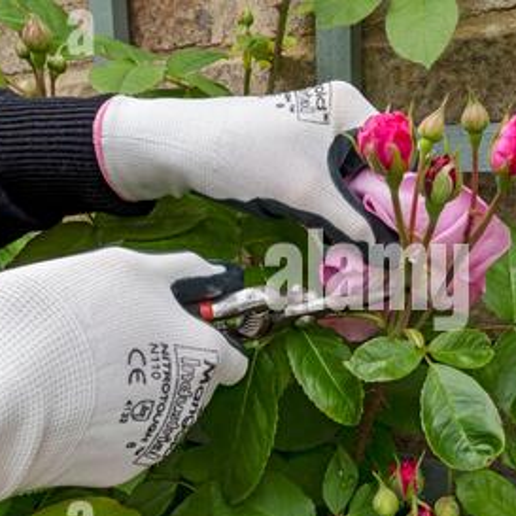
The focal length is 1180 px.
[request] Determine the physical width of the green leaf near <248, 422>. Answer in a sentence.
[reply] I'd estimate 3.9 centimetres.
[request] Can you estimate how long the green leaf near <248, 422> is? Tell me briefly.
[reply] Somewhere around 9.1 centimetres.
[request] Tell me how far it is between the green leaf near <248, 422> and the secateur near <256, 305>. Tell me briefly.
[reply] ~7.6 centimetres
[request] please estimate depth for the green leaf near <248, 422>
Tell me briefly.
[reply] 67.5 centimetres from the camera.
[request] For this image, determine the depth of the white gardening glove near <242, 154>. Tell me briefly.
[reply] Close to 66.2 centimetres.
